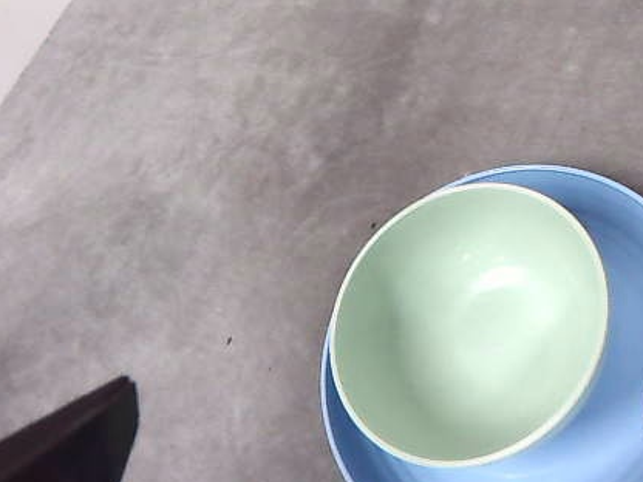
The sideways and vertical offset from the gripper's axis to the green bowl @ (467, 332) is 2 inches right and 4 inches down.
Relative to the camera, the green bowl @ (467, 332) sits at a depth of 15 inches.
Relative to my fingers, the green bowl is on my right.
